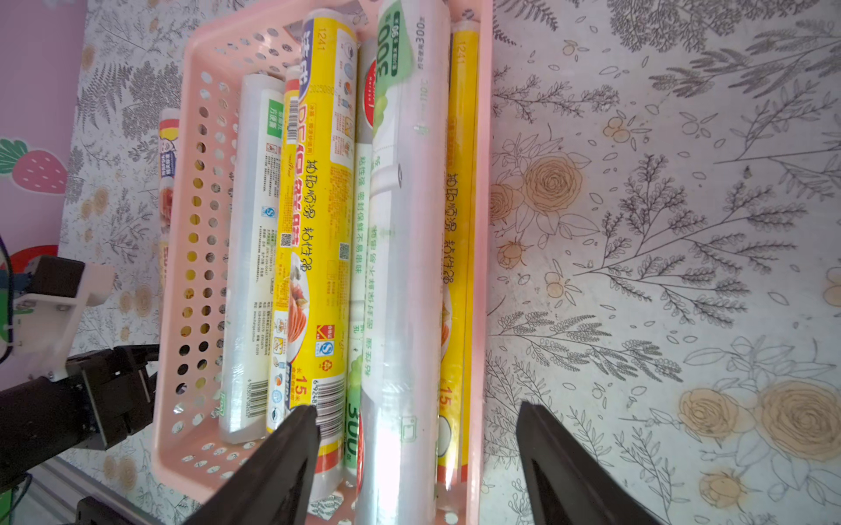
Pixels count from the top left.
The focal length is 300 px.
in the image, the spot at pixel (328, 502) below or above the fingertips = below
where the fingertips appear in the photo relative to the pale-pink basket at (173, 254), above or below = below
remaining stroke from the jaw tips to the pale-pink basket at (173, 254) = 16.5cm
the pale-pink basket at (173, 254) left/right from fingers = left 21.1cm
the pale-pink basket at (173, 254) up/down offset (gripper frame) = down 2.3cm
